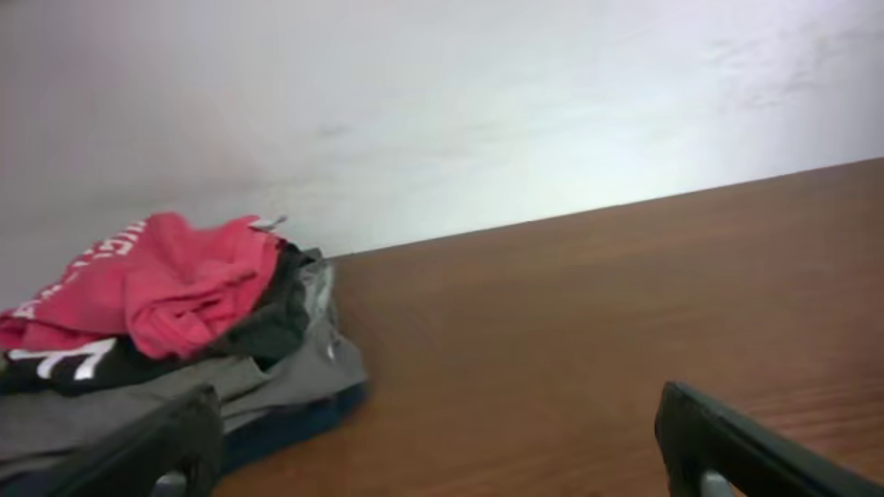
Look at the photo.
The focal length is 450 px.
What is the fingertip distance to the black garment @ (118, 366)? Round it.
13 in
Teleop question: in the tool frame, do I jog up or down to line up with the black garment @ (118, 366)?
down
